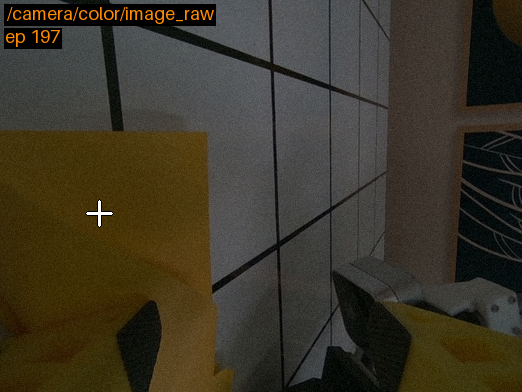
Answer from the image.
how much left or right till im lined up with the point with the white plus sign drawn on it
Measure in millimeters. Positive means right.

-43

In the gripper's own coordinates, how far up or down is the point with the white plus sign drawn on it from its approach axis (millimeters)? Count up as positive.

32

